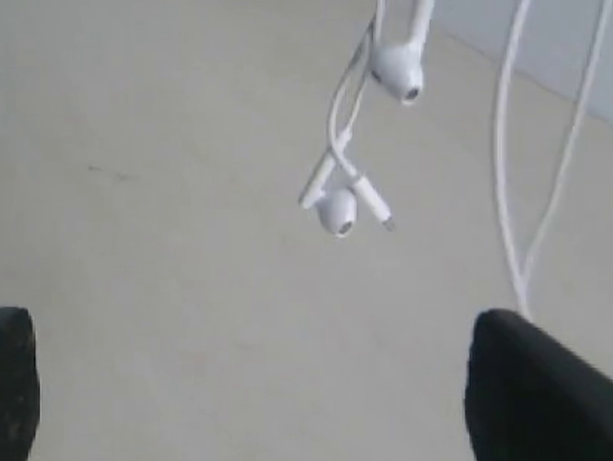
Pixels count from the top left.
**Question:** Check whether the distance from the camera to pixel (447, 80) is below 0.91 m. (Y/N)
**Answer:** Y

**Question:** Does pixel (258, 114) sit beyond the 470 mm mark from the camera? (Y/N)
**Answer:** Y

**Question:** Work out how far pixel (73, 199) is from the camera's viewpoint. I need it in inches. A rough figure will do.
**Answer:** 21 in, roughly.

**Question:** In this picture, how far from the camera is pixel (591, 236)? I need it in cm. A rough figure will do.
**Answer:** Roughly 50 cm from the viewpoint.

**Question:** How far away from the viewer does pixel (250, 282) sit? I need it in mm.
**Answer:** The depth is 466 mm.

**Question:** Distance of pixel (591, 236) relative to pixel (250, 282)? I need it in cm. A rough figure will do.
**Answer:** Roughly 23 cm.

